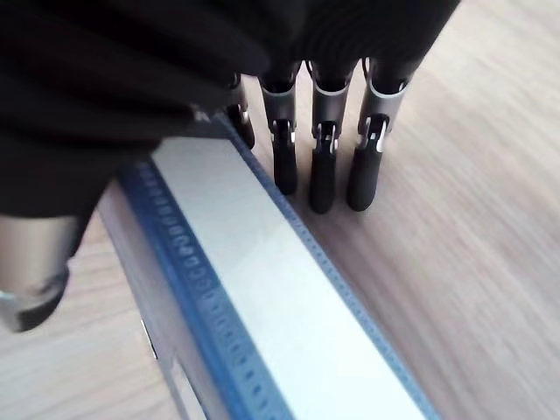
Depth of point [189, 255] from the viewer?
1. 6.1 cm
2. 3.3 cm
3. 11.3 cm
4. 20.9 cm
1
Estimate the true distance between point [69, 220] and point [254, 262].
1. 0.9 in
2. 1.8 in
2
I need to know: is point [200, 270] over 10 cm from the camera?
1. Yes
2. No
2
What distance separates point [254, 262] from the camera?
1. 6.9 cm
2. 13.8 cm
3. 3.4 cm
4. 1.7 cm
1
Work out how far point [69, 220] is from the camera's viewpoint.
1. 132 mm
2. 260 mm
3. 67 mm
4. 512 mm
3
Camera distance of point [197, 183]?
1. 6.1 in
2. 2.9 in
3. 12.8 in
2
